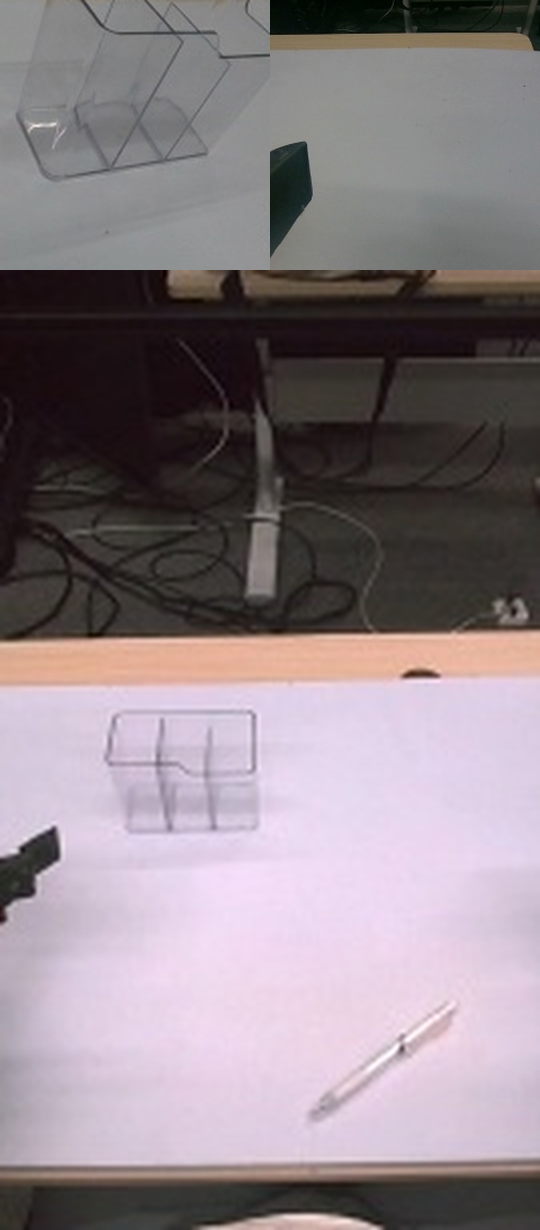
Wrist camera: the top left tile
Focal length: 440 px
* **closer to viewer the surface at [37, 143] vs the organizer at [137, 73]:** The organizer at [137, 73].
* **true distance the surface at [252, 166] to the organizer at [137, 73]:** 15.1 cm.
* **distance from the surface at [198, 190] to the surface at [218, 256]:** 4.7 cm.
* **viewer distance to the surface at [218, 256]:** 26.1 cm.
